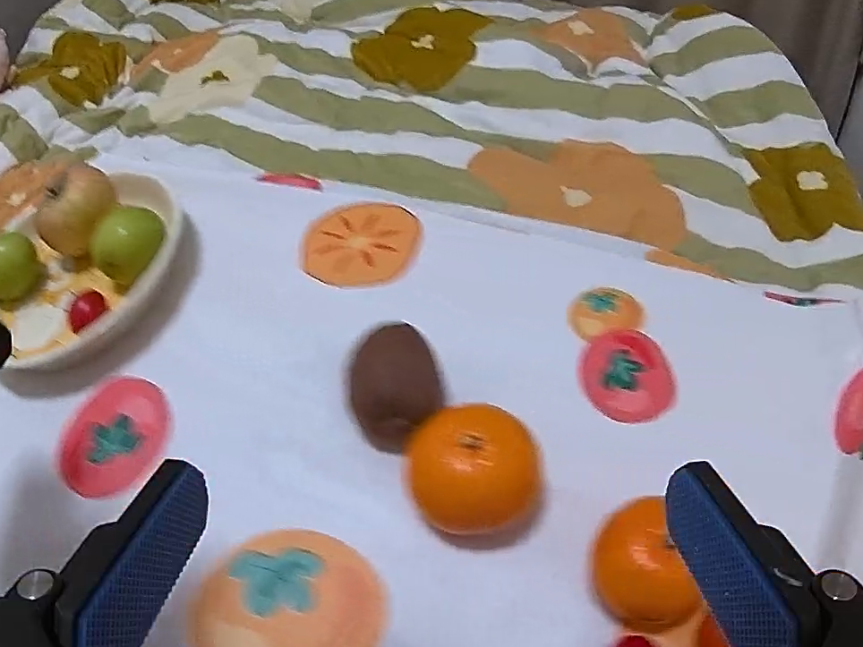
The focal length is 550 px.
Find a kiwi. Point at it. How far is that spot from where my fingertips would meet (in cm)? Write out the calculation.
Where the fingertips would meet: at (435, 460), depth ≈ 12.9 cm
Kiwi: at (397, 387), depth ≈ 25.8 cm
Ahead = object depth − fingertip depth = 25.8 − 12.9 = 12.9 cm
Right of the fingertips ≈ -1.7 cm
Down from the fingertips ≈ 0.0 cm
Straight-line distance = √(ahead² + right² + down²) = √(12.9² + (-1.7)² + 0.0²) = 13.0 cm
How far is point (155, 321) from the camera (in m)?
0.332
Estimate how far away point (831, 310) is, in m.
0.299
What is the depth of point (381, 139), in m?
0.758
